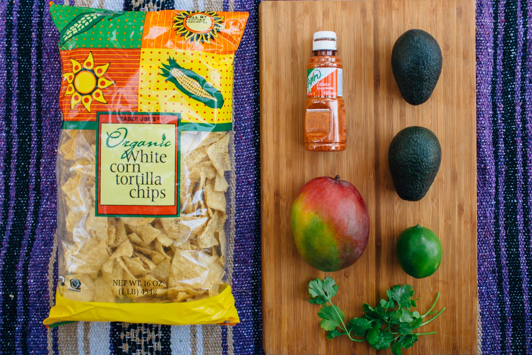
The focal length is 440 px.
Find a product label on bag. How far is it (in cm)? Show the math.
Location: (137, 164)
Edge pixels: (137, 113), (137, 214)
Apparent size = 214 - 113 = 101 px
Actual size ≈ 12.6 cm
Depth = focal length · actual size / apparent size = 440 · 12.6 / 101 = 54.9 cm
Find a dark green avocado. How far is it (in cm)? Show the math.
Location: (416, 65)
Edge pixels: (416, 29), (416, 104)
Apparent size = 104 - 29 = 75 px
Actual size ≈ 9.4 cm
Depth = focal length · actual size / apparent size = 440 · 9.4 / 75 = 55.1 cm
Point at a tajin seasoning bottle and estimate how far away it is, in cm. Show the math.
Location: (325, 97)
Edge pixels: (324, 31), (325, 150)
Apparent size = √((325 - 324)² + (150 - 31)²) = 119 px
Actual size ≈ 15.5 cm
Depth = focal length · actual size / apparent size = 440 · 15.5 / 119 = 57.3 cm
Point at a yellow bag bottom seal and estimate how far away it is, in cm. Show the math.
Location: (148, 311)
Edge pixels: (50, 312), (236, 311)
Apparent size = √((236 - 50)² + (312 - 311)²) = 186 px
Actual size ≈ 23.5 cm
Depth = focal length · actual size / apparent size = 440 · 23.5 / 186 = 55.6 cm
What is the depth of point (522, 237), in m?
0.642
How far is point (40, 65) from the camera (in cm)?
63.6
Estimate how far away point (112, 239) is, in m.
0.549
